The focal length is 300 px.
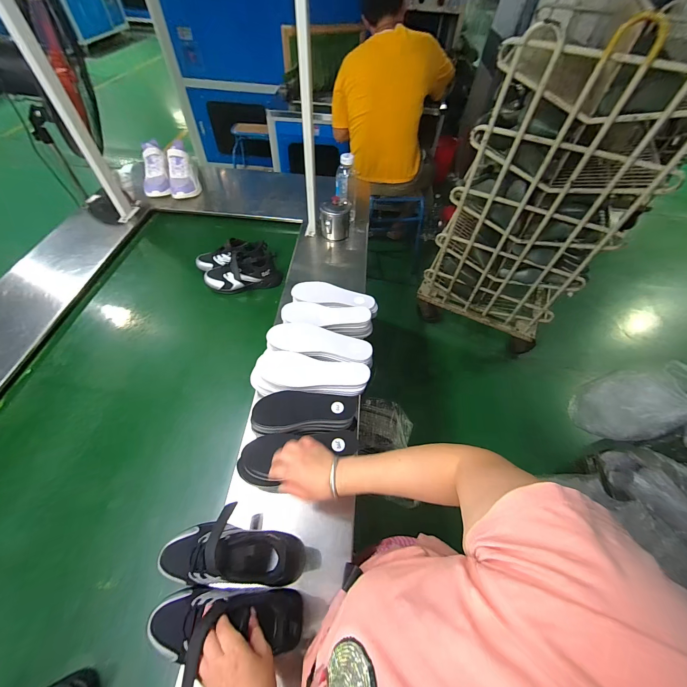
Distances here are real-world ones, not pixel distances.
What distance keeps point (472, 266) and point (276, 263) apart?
3.197ft

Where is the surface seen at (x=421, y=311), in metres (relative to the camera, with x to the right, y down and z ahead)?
(0.463, -0.190, 1.761)

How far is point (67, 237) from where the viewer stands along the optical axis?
95.2cm

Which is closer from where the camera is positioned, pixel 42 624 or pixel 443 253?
pixel 42 624

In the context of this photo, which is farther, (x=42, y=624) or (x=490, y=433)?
(x=490, y=433)

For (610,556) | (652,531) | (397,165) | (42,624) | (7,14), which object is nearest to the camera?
(610,556)

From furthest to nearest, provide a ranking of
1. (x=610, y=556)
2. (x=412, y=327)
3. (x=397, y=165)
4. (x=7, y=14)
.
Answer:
(x=412, y=327)
(x=397, y=165)
(x=7, y=14)
(x=610, y=556)

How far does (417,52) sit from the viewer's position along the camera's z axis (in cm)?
128.4

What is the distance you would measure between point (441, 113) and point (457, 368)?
1720 millimetres

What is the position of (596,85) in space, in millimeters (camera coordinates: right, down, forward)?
(759, -772, 890)

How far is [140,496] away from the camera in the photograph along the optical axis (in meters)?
0.580

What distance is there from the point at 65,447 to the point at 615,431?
1590mm

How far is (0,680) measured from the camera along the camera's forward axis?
1.409 feet

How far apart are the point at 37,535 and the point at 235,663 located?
0.459 m

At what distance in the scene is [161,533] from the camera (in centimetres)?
54.4

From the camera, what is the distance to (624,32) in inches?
30.72

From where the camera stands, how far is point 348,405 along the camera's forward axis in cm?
58.6

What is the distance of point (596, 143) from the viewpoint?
93.7 cm

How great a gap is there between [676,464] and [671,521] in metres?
0.185

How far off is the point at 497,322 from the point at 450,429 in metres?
0.684

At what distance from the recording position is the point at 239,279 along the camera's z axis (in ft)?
2.697

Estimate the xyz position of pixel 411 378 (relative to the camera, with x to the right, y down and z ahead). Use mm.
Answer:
(466, 240, 2046)

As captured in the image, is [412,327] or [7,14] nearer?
[7,14]
